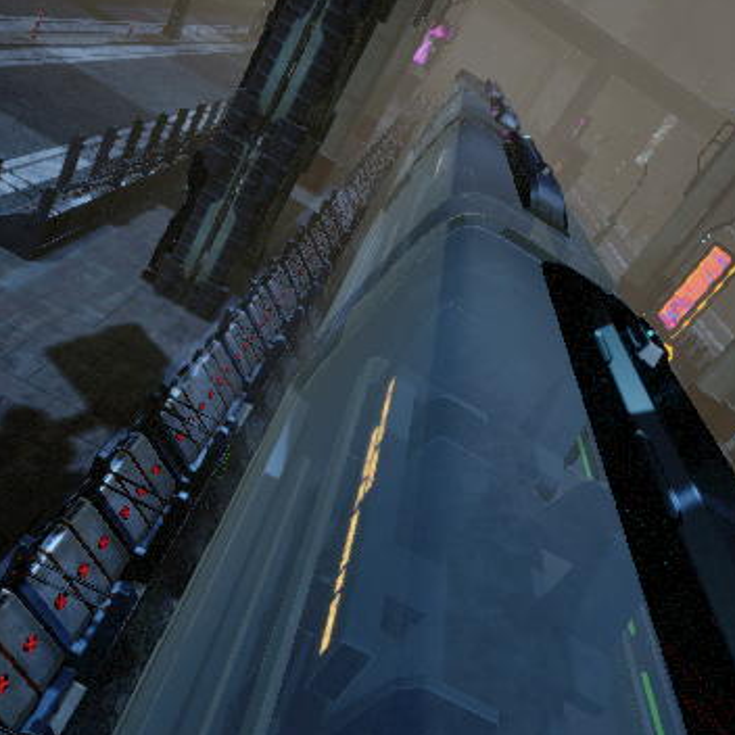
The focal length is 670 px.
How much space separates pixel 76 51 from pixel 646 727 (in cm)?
2155

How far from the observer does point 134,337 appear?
10.3m

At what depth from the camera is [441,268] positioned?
21.1 ft

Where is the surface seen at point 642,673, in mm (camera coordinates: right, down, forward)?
(4813, 5340, 11535)

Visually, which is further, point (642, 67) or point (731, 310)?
point (642, 67)

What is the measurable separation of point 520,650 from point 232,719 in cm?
199

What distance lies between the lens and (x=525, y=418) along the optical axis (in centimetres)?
585

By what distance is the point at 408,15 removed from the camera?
58.3 feet

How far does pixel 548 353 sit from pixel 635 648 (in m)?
8.15

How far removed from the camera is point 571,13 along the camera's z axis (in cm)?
5542

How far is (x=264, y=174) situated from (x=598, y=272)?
93.2 ft

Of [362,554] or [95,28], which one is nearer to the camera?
[362,554]

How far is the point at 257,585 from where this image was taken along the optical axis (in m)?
4.47

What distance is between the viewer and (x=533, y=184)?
25.5 ft

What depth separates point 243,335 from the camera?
1070 cm

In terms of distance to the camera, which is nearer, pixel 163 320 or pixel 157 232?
pixel 163 320

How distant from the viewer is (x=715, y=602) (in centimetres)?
198

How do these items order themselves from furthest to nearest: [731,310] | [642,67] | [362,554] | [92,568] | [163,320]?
[642,67], [731,310], [163,320], [92,568], [362,554]

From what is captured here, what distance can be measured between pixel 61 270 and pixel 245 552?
728 centimetres

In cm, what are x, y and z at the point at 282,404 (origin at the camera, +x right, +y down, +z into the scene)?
(-149, 65, 1203)

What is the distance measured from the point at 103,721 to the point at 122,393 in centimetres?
416

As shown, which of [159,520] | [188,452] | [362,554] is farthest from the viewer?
[188,452]

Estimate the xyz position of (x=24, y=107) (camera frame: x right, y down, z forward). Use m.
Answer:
(-7.36, -5.60, 14.65)
